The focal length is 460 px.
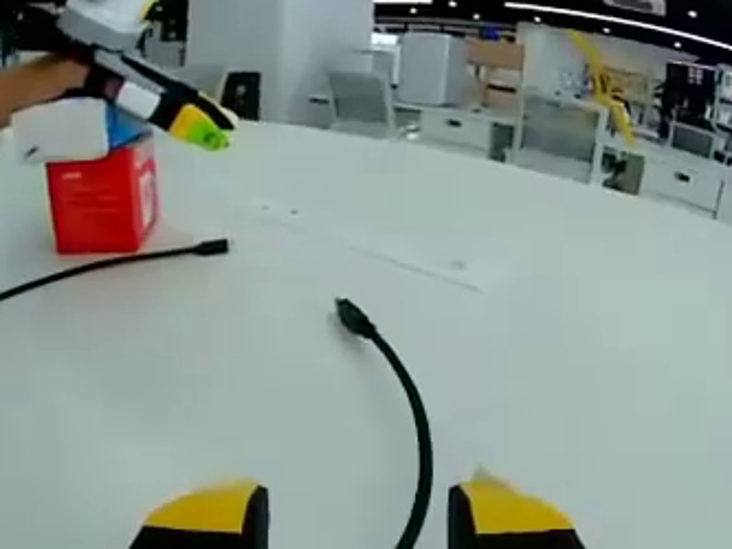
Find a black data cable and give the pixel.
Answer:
(420,422)

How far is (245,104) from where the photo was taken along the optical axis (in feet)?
8.574

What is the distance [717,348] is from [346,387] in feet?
0.997

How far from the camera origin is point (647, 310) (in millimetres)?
352

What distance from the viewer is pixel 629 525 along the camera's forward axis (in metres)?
0.161

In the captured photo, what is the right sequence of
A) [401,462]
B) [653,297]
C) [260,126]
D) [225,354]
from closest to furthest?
[401,462] < [225,354] < [653,297] < [260,126]

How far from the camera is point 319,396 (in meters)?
0.237

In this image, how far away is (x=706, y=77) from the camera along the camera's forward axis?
3.293 meters

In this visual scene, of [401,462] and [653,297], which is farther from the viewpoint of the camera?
[653,297]

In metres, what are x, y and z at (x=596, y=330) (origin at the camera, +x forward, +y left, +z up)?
(0.319, -0.174, -0.043)

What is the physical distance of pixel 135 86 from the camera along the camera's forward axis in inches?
11.68

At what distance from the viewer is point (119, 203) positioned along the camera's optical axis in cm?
35.8

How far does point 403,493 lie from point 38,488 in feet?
0.528

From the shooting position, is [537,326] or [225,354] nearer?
[225,354]

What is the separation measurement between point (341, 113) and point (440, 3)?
3.568 metres

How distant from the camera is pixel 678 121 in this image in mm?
3283

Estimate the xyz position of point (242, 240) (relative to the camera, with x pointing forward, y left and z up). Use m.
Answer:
(0.423, 0.115, 0.031)

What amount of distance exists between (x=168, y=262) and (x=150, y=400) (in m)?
0.176

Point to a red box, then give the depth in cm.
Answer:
(104, 198), 35.2 cm

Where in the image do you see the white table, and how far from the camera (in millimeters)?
(675, 363), 278 millimeters
